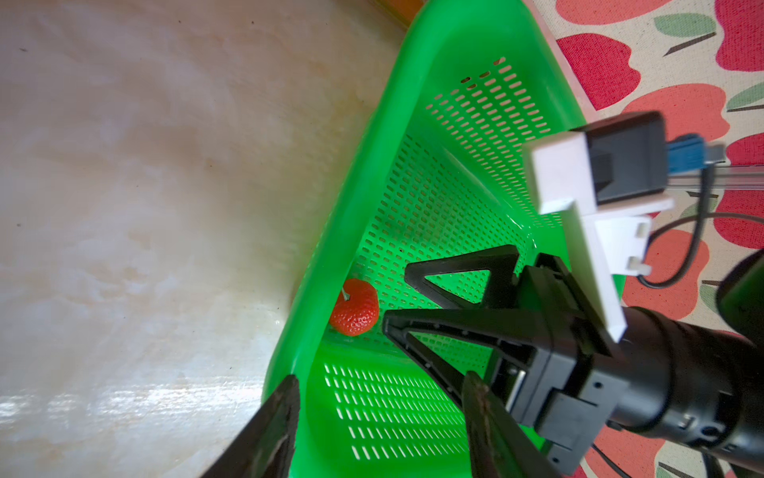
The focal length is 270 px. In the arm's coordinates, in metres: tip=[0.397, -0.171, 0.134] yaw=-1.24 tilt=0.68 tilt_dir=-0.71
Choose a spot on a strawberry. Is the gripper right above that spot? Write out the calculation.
Strawberry: pixel (354, 317)
Where the gripper would land: (283, 288)
Error right in the image ~ 0.041 m
Error up in the image ~ -0.020 m
Image right, in the arm's axes = (cos(yaw), sin(yaw)) = (cos(-1.24), sin(-1.24)) = (0.325, -0.946)
Image up, in the arm's axes = (-sin(yaw), cos(yaw)) = (0.946, 0.325)
Move = error right * image right + error up * image up = 0.041 * (0.325, -0.946) + (-0.020) * (0.946, 0.325) = (-0.006, -0.045) m
Target = tip + move = (0.397, -0.171) + (-0.006, -0.045) = (0.391, -0.216) m
Length of the move = sqrt((-0.006)**2 + (-0.045)**2) = 0.045 m
Lined up (within 0.02 m)? 0.045 >= 0.02, so no
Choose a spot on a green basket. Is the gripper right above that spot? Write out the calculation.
Green basket: pixel (433, 196)
Where the gripper would land: (283, 288)
Error right in the image ~ 0.142 m
Error up in the image ~ 0.060 m
Image right, in the arm's axes = (cos(yaw), sin(yaw)) = (cos(-1.24), sin(-1.24)) = (0.325, -0.946)
Image up, in the arm's axes = (-sin(yaw), cos(yaw)) = (0.946, 0.325)
Move = error right * image right + error up * image up = 0.142 * (0.325, -0.946) + 0.060 * (0.946, 0.325) = (0.103, -0.115) m
Target = tip + move = (0.397, -0.171) + (0.103, -0.115) = (0.500, -0.286) m
Length of the move = sqrt(0.103**2 + (-0.115)**2) = 0.154 m
Lined up (within 0.02 m)? 0.154 >= 0.02, so no
